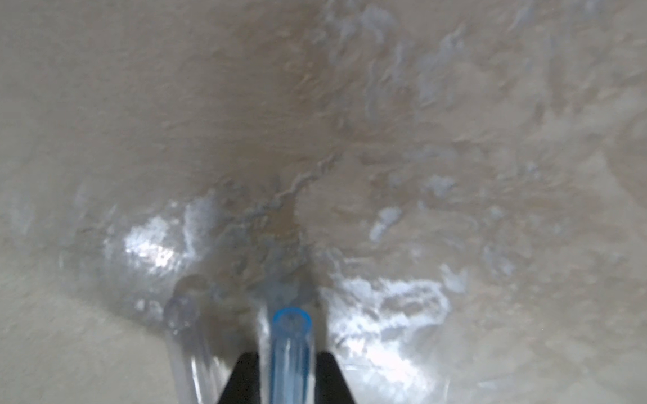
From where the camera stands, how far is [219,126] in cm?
7.7

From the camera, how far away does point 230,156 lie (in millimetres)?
79

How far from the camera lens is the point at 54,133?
0.074 meters

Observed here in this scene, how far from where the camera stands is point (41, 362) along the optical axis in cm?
9.4

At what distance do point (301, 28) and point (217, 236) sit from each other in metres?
0.046

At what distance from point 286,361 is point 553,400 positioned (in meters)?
0.072

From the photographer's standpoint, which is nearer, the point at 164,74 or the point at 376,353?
the point at 164,74

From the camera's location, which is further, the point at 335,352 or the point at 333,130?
the point at 335,352

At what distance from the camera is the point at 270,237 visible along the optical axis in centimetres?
8.7

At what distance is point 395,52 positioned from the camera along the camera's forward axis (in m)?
0.075

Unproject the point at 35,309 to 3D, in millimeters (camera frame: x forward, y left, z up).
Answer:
(88, 70, -24)

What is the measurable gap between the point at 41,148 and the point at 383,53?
0.243 feet

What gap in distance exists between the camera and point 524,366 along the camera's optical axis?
106 mm

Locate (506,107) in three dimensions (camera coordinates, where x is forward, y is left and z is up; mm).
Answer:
(81, -38, 19)

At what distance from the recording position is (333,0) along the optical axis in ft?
0.230

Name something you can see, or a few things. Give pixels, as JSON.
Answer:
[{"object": "loose blue-rimmed clear cover", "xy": [285, 387]}]

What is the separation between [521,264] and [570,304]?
0.017m
